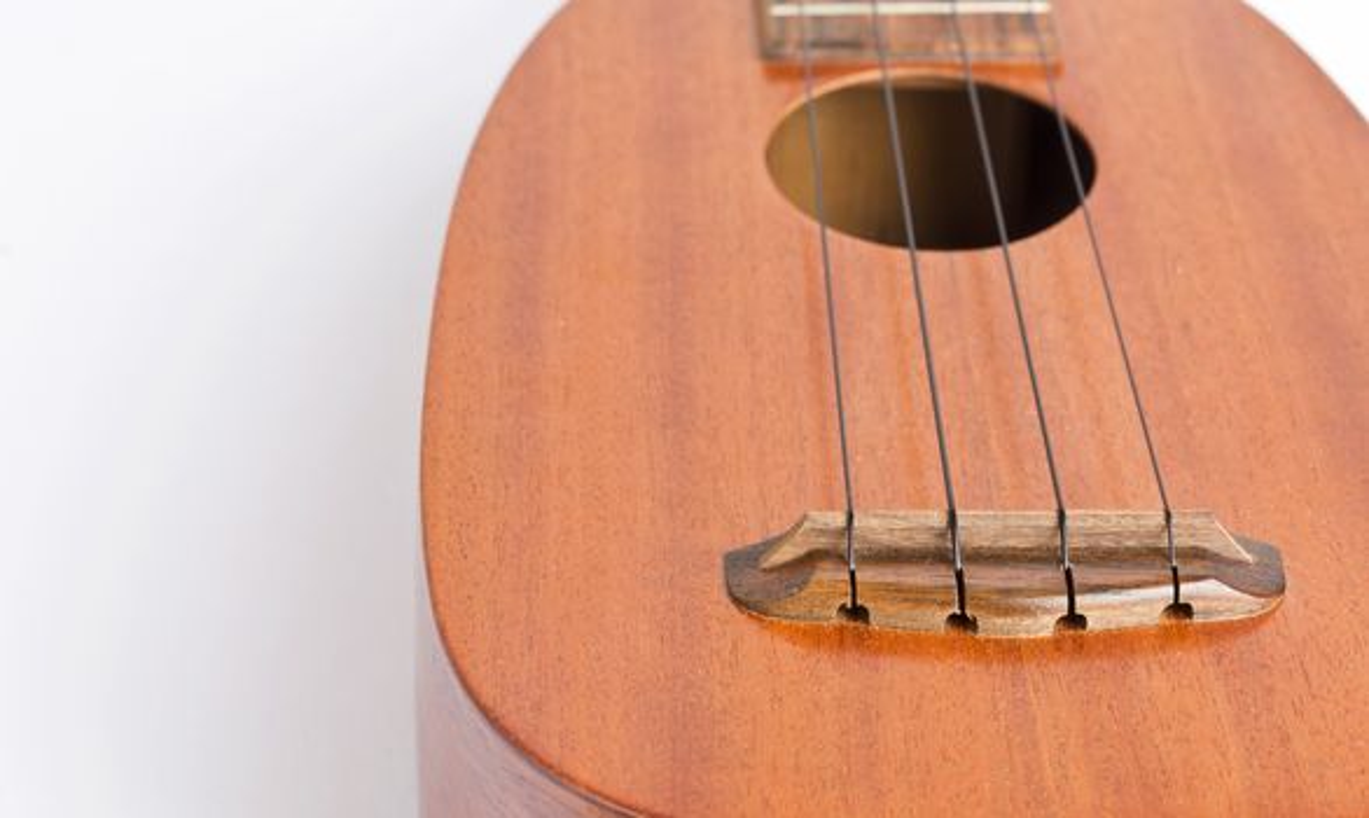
the sound hole @ <930, 164> distance to camera: 57.6cm.
the point at <844, 262> camera depth: 51.7cm.
more remote of the point at <29, 171> and the ukulele bridge: The point at <29, 171>.
the point at <150, 349> distance from viewpoint: 61.7cm.
the point at <206, 82> depth: 66.9cm.
true distance the sound hole @ <930, 164> to the ukulele bridge @ <1005, 569>: 12.4cm.
range the point at <844, 262> to the point at <29, 171>: 19.1cm.
